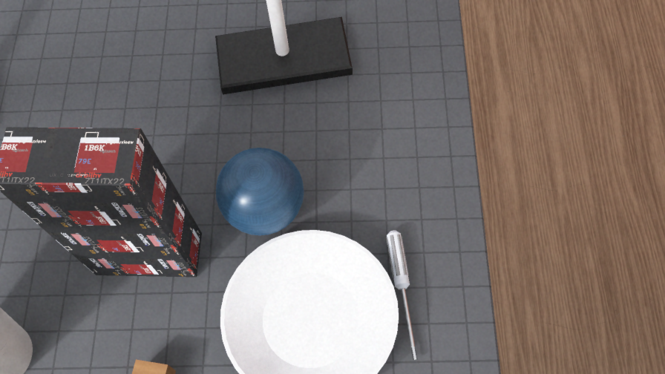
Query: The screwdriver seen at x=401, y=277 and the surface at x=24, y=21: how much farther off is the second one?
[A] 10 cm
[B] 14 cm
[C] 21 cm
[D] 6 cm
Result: B
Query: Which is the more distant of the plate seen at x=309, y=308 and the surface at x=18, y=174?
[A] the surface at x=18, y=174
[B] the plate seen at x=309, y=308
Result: B
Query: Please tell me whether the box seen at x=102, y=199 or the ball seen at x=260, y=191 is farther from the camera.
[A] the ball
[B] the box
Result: A
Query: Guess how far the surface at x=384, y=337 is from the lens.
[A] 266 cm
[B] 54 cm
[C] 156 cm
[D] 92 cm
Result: B
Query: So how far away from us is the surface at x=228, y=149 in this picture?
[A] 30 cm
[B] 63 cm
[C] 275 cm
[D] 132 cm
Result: B
